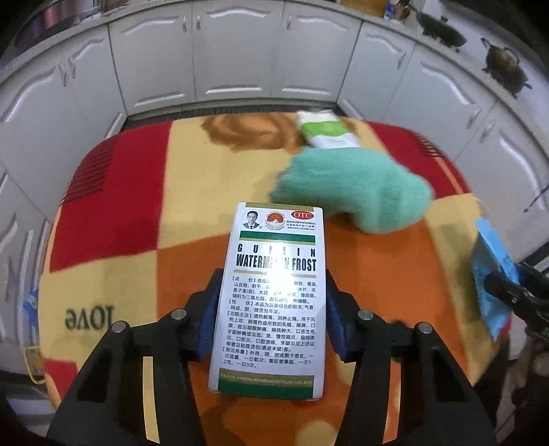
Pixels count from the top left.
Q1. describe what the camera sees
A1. A robot's black ribbed fingers are on either side of a white printed box, over a colourful patchwork surface with a teal object behind it and white cabinets in the background.

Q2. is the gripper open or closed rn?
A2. Open, fingers apart

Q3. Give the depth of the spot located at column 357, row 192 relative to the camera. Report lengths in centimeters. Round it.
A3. Approximately 13 cm.

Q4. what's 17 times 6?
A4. 17 times 6 is 102.

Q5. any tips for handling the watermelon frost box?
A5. Grip it lightly by its sides so the carton doesn't get crushed.

